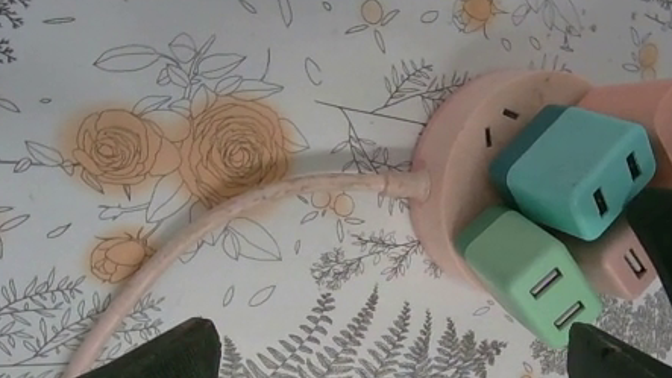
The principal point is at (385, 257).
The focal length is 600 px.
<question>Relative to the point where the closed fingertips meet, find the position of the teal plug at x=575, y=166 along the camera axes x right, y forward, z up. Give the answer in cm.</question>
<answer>6.7, 6.3, 5.2</answer>
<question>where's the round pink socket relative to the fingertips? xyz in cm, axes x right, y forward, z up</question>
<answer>4.0, 9.1, 7.7</answer>
